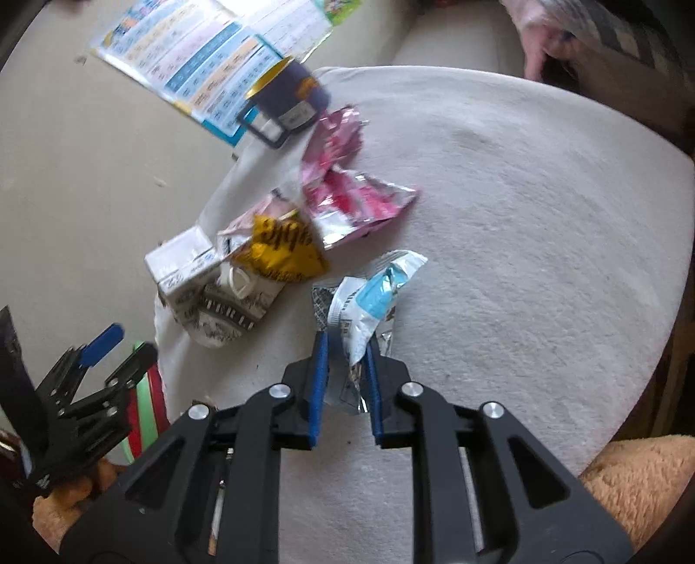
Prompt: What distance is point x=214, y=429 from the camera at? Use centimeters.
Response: Roughly 6.3 cm from the viewpoint.

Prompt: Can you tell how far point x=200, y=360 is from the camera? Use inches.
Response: Maybe 10.1 in.

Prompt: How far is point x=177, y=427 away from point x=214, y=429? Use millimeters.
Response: I get 12 mm.

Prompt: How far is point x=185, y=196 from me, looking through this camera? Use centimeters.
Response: About 57.1 cm.

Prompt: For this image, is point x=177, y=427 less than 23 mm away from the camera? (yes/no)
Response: No

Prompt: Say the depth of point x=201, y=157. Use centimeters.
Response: 57.9 cm.

